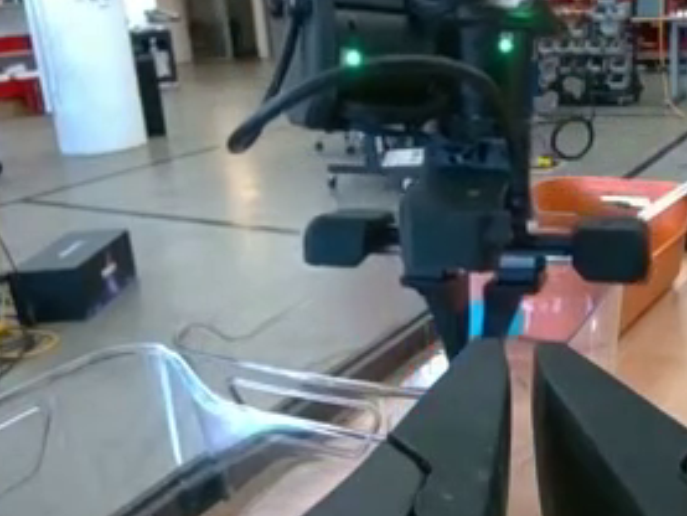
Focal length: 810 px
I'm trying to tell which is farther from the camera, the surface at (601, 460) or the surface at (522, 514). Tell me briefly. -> Farther: the surface at (522, 514)
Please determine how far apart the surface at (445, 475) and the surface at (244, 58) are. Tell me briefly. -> Around 487.2 cm.
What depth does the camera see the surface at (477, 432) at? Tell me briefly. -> 7.6 cm or so.
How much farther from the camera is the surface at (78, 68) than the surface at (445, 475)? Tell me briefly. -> 406.7 cm more distance.
